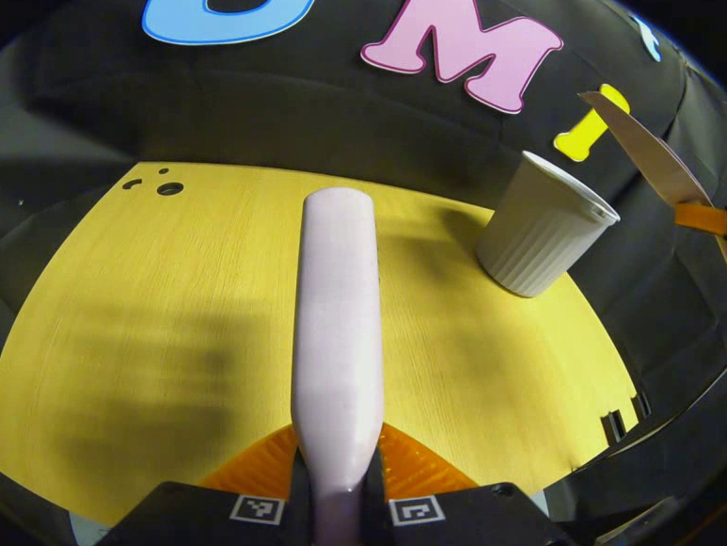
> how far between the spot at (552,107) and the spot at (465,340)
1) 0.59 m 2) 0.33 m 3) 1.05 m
1
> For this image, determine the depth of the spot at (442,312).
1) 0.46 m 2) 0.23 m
1
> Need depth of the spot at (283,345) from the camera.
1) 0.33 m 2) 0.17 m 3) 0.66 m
1
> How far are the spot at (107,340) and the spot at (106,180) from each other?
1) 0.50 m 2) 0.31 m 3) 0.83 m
1
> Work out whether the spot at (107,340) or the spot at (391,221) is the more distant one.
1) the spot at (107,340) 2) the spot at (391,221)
2
